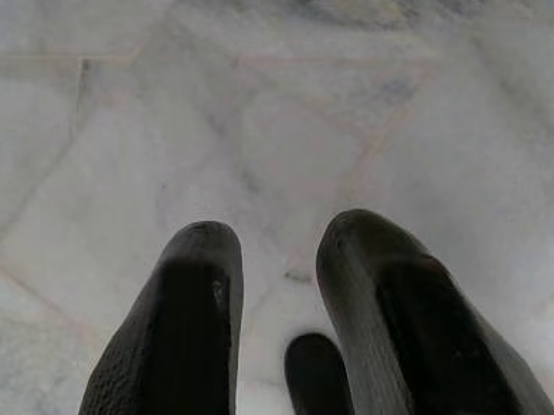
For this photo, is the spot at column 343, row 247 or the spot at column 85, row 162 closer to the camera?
The spot at column 343, row 247
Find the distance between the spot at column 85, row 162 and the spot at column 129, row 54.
About 154 millimeters
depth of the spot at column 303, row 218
About 700 millimeters
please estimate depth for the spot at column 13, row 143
About 727 millimeters
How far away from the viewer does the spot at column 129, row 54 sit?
About 738 millimeters
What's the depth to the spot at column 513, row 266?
About 687 millimeters
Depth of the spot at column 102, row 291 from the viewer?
About 696 millimeters
